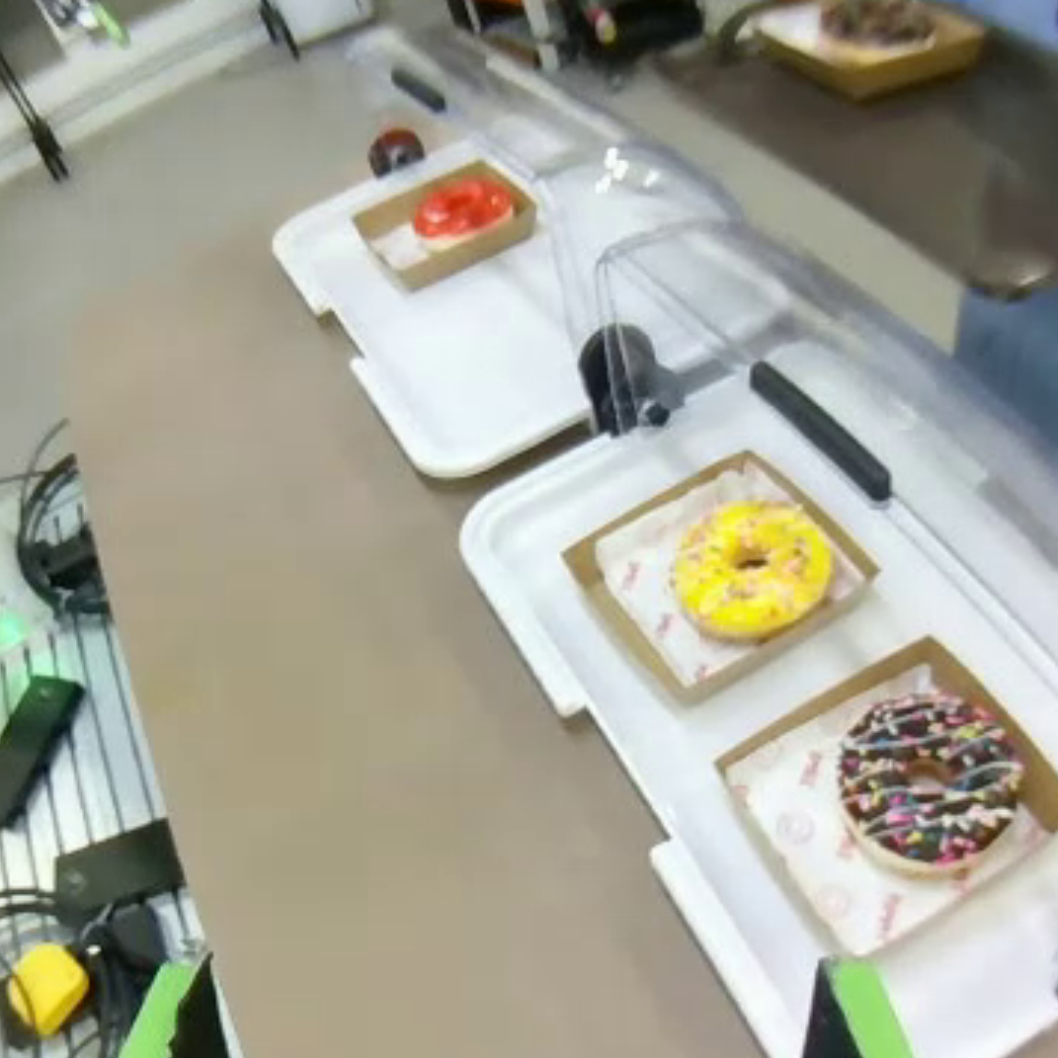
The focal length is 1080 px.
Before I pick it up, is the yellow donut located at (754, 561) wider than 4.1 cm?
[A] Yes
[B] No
A

